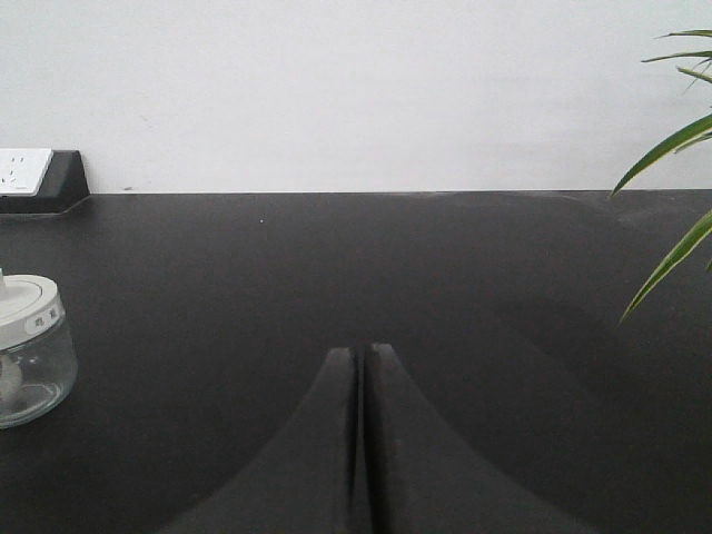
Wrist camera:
**So how far away from us is pixel (407, 77) in this picture? Answer in a sentence.**
I'd say 79.3 centimetres.

**Measure pixel (690, 101) to pixel (407, 77), straight line. Answer in a sentence.**
I get 42.5 centimetres.

**Estimate the camera's range to pixel (683, 23). Tell me briefly.**
77.8 centimetres, roughly.

**Say how far pixel (154, 260) is from pixel (649, 488). Tell me briefly.**
Close to 51.7 centimetres.

**Camera-to-pixel (690, 101) range? Answer in a sentence.**
Its depth is about 82.6 centimetres.

**From the viewpoint of this shot, is pixel (154, 260) under 30 centimetres away? Write 1 for yes and 0 for no.**
0

